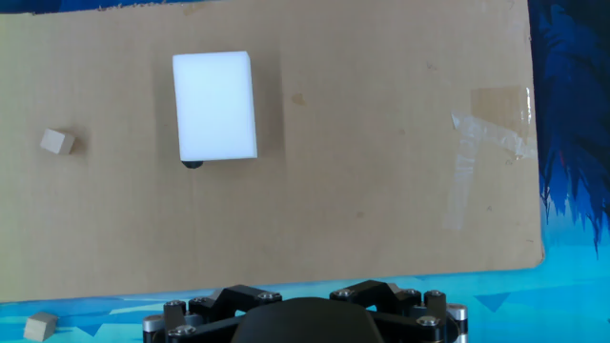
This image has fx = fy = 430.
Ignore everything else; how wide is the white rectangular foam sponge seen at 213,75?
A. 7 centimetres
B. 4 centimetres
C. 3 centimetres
A. 7 centimetres

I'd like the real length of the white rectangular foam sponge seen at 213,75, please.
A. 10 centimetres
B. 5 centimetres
A. 10 centimetres

